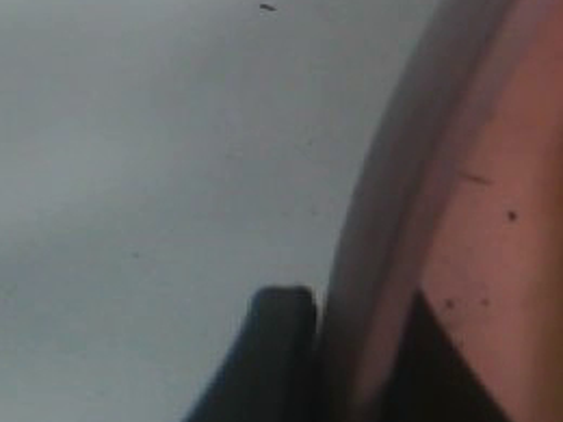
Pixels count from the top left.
- Compute the depth of the point at column 369, row 355 in camera coordinates.
[a] 0.10 meters
[b] 0.15 meters
[c] 0.32 meters
[d] 0.22 meters
- [a] 0.10 meters
- How far is the point at column 221, row 35 from me, looking through this camera?
[a] 0.46 meters
[b] 0.15 meters
[c] 0.80 meters
[d] 0.26 meters
- [d] 0.26 meters
- Estimate, in the real 3D scene, the distance from the point at column 304, row 143 to the point at column 221, row 35.
[a] 0.07 meters
[b] 0.11 meters
[c] 0.04 meters
- [c] 0.04 meters
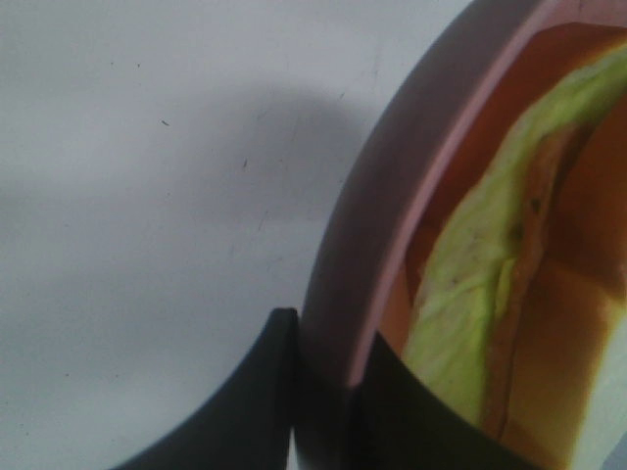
- Compute the depth of the point at column 48, row 199 in camera coordinates.
[a] 0.23 meters
[b] 0.11 meters
- [a] 0.23 meters
- How far is the point at column 77, row 330 from me, looking through this camera?
[a] 0.74 meters
[b] 0.26 meters
[c] 0.44 meters
[d] 1.25 meters
- [b] 0.26 meters
- Estimate, in the real 3D scene, the distance from the point at column 140, row 225 to the point at column 48, row 199.
[a] 0.07 meters
[b] 0.05 meters
- [b] 0.05 meters
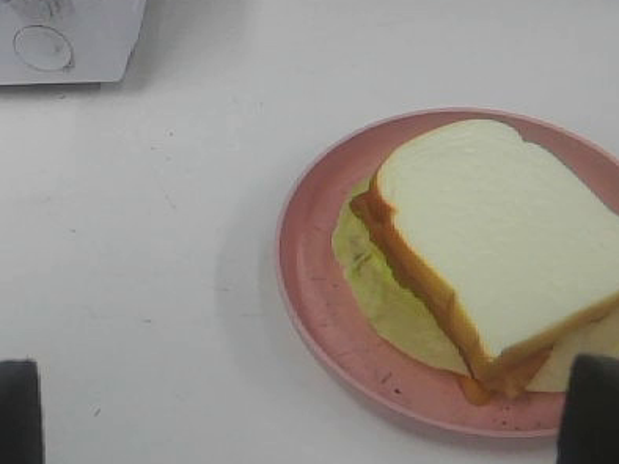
- Compute the depth of the point at column 396, row 453 in camera coordinates.
[a] 0.24 meters
[b] 0.57 meters
[c] 0.37 meters
- [c] 0.37 meters
- How far is the point at column 280, row 405 from me, looking through this camera?
[a] 0.25 meters
[b] 0.39 meters
- [b] 0.39 meters
- Estimate, in the real 3D scene, the distance from the point at column 233, row 187 to the point at column 523, row 354.
[a] 0.21 meters
[b] 0.07 meters
[c] 0.34 meters
[d] 0.12 meters
- [a] 0.21 meters
